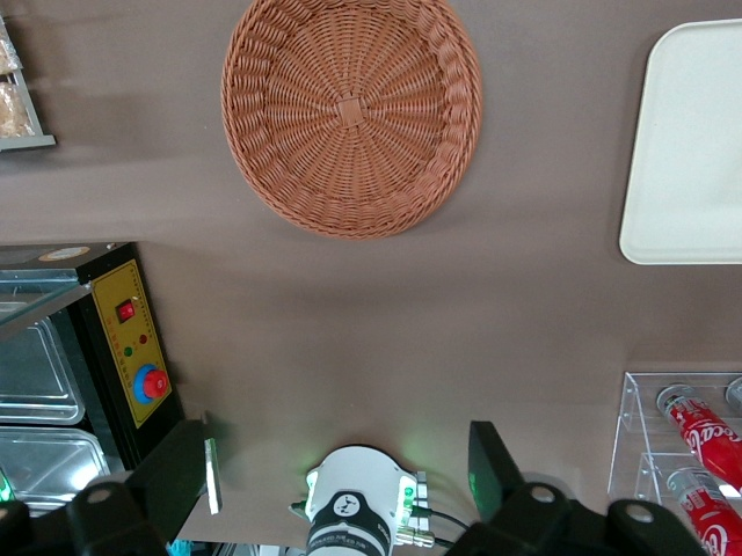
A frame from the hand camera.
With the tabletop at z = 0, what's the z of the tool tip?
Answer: 17.7 in
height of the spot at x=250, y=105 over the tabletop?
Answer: 1.0 in
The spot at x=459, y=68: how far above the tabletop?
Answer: 1.6 in
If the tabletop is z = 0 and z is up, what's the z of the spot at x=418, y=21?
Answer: 0.9 in
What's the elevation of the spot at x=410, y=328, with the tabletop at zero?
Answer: 0.0 in
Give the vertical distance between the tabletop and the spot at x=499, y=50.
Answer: 0.0 in
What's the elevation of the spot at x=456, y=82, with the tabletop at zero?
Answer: 1.2 in
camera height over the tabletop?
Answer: 22.7 in
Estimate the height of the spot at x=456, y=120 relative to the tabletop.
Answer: 1.2 in
